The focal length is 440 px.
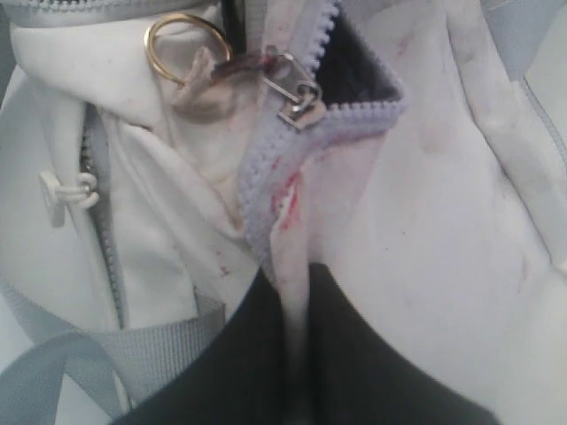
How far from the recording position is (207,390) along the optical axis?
6.5cm

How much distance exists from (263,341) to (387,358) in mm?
22

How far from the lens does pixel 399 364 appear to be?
0.234 ft

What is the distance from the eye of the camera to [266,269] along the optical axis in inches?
4.11

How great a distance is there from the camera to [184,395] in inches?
2.53

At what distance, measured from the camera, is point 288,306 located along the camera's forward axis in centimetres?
9.7

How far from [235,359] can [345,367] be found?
1.9cm

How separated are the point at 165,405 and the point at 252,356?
0.71 inches

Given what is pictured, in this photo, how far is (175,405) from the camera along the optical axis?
0.062m

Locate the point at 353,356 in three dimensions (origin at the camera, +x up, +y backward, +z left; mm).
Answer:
(-27, -74, -12)

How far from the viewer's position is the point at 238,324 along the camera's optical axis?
87mm

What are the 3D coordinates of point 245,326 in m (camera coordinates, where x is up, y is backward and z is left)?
(-0.026, -0.087, 0.007)

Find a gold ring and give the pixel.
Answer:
(187, 45)

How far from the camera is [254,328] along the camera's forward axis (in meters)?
0.085
